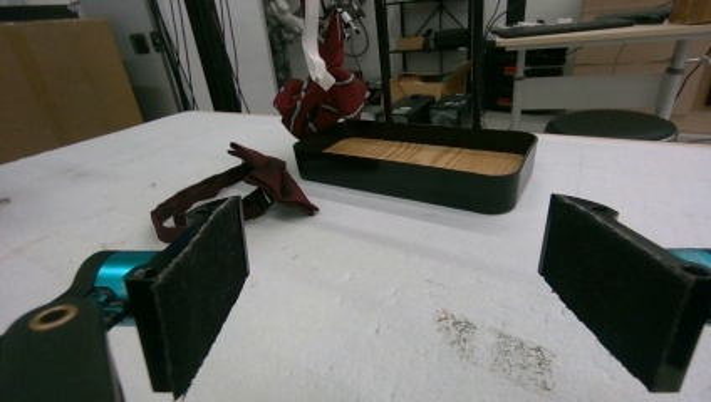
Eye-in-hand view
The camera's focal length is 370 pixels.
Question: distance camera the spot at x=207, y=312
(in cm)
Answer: around 7.6 cm

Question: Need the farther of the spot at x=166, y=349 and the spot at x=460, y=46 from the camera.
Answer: the spot at x=460, y=46

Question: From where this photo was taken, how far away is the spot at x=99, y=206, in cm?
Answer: around 33.1 cm

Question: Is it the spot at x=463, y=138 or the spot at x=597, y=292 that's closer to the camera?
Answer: the spot at x=597, y=292

